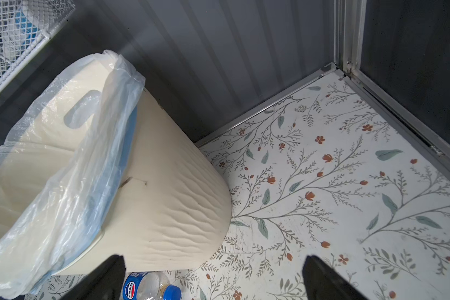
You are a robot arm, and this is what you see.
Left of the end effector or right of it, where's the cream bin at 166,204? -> left
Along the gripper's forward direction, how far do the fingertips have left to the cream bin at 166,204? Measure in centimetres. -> 11.1 centimeters
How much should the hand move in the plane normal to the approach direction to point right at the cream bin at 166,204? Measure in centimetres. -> left by 5.5 centimeters and down by 5.4 centimeters
